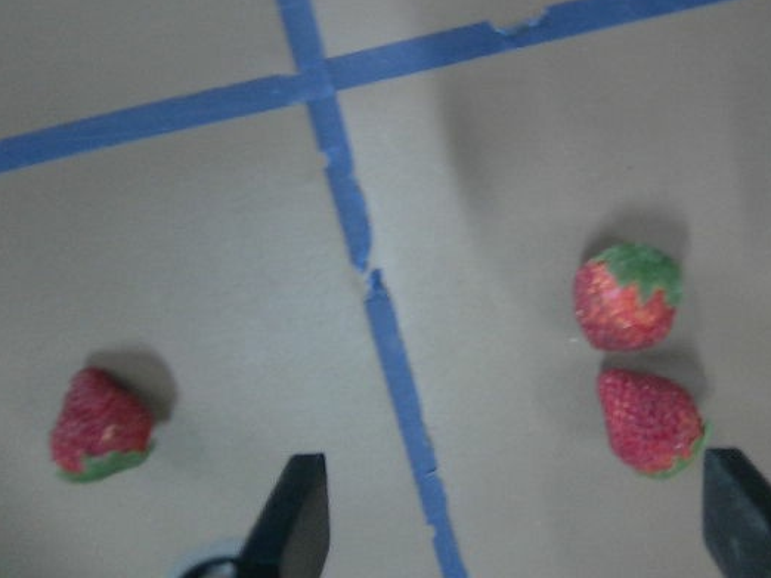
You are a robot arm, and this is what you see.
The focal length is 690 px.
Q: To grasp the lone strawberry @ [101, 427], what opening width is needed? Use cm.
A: 3.1cm
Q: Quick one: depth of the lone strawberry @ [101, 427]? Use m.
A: 0.219m
